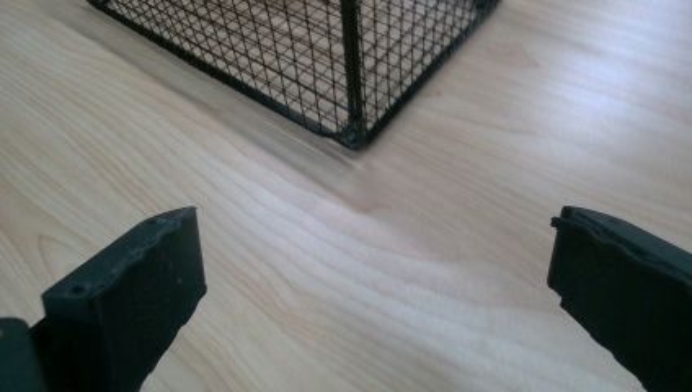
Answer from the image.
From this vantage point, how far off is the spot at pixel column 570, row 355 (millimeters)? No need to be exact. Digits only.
156
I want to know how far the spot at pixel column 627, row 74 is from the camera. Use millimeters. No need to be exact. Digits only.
240
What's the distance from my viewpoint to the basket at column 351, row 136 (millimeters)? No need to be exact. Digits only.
214
